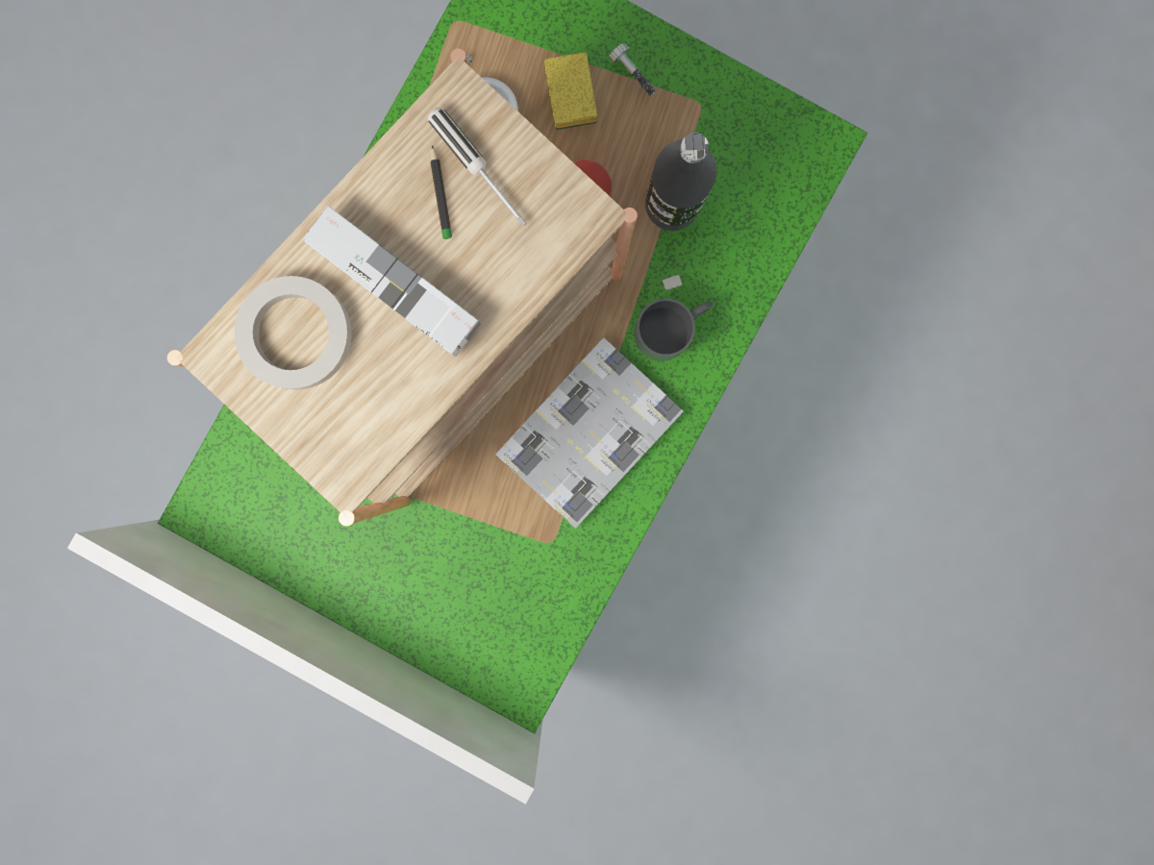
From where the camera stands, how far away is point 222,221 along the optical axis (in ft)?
7.468

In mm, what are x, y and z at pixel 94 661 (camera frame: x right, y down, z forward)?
(-930, 442, 2263)

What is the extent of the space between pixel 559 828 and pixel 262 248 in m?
1.260

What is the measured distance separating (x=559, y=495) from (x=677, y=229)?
0.395m

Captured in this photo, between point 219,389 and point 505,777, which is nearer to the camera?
point 219,389

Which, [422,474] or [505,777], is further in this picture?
[422,474]

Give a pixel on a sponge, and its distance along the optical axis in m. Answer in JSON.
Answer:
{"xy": [570, 90], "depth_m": 1.573}

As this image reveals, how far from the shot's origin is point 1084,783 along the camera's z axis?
7.411 feet

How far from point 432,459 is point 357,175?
1.611 feet

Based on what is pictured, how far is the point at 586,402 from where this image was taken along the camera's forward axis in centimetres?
157.2

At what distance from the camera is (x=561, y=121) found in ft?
5.159

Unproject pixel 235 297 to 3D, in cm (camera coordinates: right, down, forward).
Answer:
(-34.8, -13.7, 119.2)

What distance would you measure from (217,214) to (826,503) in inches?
51.39

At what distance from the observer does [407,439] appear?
1190 millimetres

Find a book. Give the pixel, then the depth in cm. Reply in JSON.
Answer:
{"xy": [589, 432], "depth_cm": 157.2}

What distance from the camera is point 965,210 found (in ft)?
7.468

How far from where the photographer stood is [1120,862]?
2.256m

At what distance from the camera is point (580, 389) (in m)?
1.572

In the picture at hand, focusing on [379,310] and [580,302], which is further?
[580,302]
